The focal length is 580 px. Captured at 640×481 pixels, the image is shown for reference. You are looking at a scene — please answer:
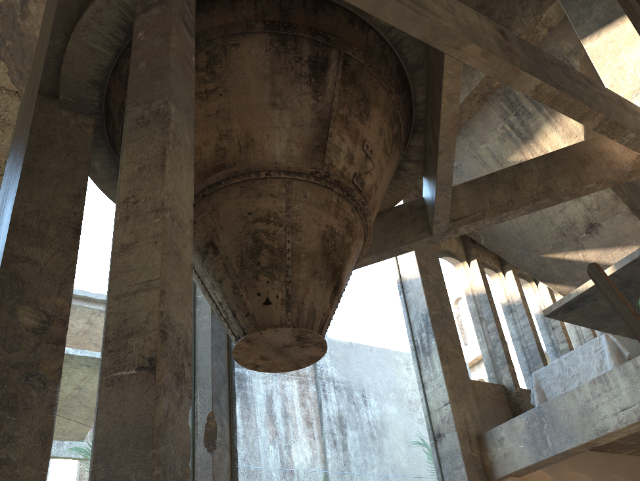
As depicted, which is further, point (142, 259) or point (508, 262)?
point (508, 262)

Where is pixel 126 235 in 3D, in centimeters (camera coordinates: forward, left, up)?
(306, 101, 2)

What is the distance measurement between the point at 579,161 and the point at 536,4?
358 cm

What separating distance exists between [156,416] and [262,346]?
2.45 metres

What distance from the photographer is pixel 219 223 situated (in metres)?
4.96

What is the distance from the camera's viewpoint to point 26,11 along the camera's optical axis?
1437 mm

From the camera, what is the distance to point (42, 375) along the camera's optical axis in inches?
169

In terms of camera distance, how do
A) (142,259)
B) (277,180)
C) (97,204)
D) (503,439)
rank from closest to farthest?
(142,259)
(277,180)
(503,439)
(97,204)

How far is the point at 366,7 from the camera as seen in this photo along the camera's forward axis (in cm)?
485

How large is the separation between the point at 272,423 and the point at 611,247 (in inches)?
1653

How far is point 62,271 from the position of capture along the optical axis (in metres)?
4.92

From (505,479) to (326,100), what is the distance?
5992 millimetres

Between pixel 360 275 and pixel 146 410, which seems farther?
pixel 360 275

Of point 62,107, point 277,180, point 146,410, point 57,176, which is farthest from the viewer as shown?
point 62,107

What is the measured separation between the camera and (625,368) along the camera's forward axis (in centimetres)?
681

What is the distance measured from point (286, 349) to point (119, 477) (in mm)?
2708

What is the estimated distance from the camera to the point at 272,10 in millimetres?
5280

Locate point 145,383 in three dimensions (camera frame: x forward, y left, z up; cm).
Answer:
(249, 77, -63)

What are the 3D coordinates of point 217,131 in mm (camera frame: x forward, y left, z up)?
(5077, 871, 905)

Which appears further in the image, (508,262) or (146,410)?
(508,262)

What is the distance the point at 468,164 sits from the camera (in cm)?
1097

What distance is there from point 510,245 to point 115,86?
763 cm

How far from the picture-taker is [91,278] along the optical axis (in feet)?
64.5
